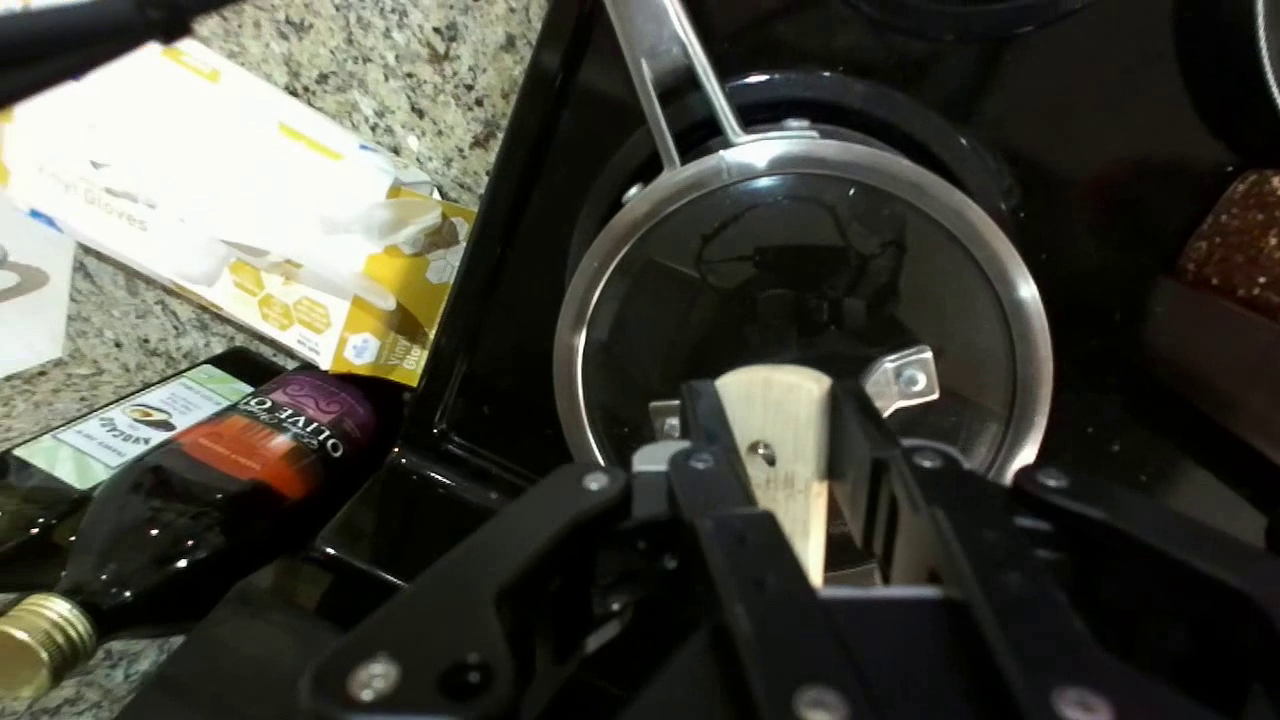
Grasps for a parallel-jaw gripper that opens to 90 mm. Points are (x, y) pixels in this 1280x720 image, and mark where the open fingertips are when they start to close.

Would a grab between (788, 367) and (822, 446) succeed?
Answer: No

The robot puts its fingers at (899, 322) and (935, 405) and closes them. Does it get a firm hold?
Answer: Yes

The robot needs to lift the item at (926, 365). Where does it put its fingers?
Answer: [[886, 317], [907, 422]]

